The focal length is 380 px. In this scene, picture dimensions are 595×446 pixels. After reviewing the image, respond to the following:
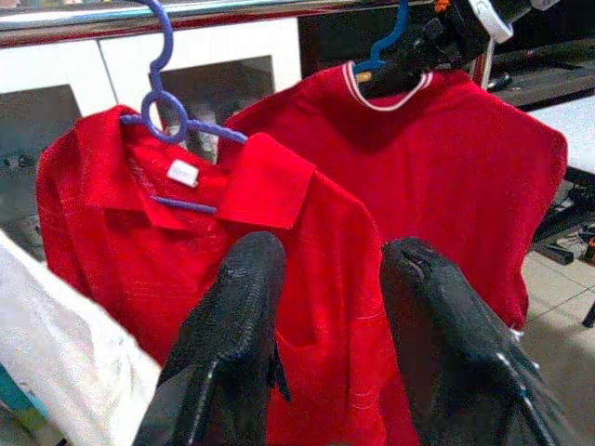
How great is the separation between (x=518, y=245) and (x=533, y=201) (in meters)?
0.044

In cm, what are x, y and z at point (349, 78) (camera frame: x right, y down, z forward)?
(4.2, -12.5, 32.9)

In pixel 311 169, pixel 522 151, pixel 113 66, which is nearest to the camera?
pixel 311 169

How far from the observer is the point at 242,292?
71mm

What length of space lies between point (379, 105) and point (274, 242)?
284 mm

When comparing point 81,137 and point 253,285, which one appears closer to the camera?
point 253,285

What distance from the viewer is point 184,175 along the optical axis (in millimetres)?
308

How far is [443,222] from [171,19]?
30.0 cm

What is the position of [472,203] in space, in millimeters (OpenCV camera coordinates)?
(166, -18, 366)

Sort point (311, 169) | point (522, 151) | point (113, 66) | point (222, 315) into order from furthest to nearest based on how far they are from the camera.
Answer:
point (113, 66)
point (522, 151)
point (311, 169)
point (222, 315)

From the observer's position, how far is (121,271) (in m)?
0.343

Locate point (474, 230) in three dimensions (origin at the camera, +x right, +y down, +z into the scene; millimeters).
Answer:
(172, 8, 374)

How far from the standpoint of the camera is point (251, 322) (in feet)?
0.211

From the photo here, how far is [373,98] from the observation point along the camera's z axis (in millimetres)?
349

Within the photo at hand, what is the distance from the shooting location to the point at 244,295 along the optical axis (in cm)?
7.0

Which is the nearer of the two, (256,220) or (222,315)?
(222,315)

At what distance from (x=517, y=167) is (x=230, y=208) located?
0.839ft

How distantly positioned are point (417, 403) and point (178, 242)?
0.280 m

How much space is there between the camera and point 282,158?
0.270 m

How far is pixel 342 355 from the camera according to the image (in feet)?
1.094

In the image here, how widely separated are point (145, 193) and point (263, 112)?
13.6 centimetres

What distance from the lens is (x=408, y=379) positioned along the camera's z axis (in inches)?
3.29

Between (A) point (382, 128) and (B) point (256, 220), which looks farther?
(A) point (382, 128)
